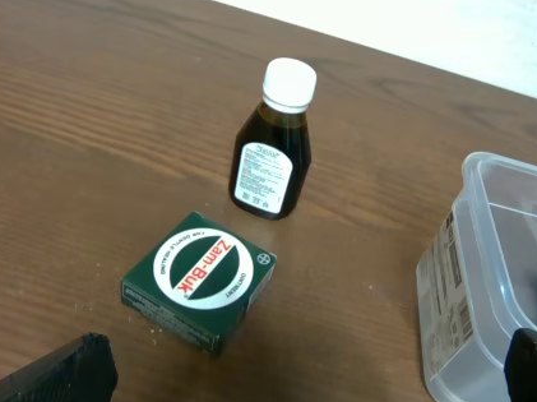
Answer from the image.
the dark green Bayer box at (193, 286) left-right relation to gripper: left
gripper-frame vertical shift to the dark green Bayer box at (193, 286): down by 68 millimetres
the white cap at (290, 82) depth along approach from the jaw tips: 178 millimetres
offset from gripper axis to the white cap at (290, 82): left by 6 millimetres; up by 31 millimetres
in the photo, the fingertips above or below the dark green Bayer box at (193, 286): below
